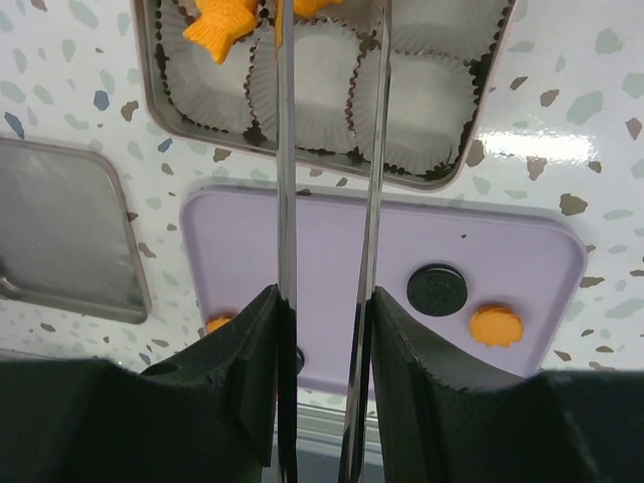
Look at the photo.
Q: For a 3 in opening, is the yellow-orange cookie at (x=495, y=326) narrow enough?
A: Yes.
